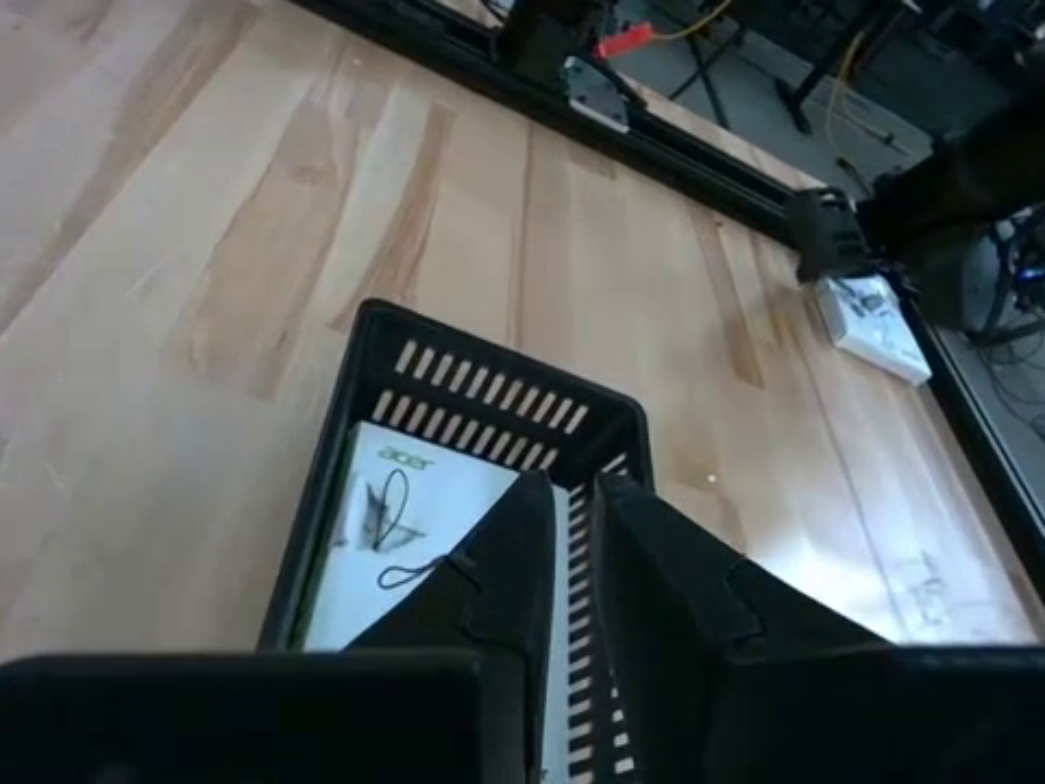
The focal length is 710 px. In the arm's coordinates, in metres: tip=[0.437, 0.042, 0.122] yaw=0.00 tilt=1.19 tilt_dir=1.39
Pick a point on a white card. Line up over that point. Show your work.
White card: at (397, 525)
Where the gripper would land: (360, 771)
Offset right in the image ~ -0.004 m
Offset up in the image ~ 0.067 m
Image right, in the arm's axes = (cos(yaw), sin(yaw)) = (cos(0.00), sin(0.00)) = (1.000, 0.000)
Image up, in the arm's axes = (-sin(yaw), cos(yaw)) = (0.000, 1.000)
Move = offset right * image right + offset up * image up = -0.004 * (1.000, 0.000) + 0.067 * (0.000, 1.000) = (-0.004, 0.067) m
New position = tip + move = (0.437, 0.042) + (-0.004, 0.067) = (0.433, 0.109) m
Distance to move = sqrt((-0.004)**2 + 0.067**2) = 0.067 m
Lined up before moving (within 0.02 m)? 0.067 >= 0.02, so no
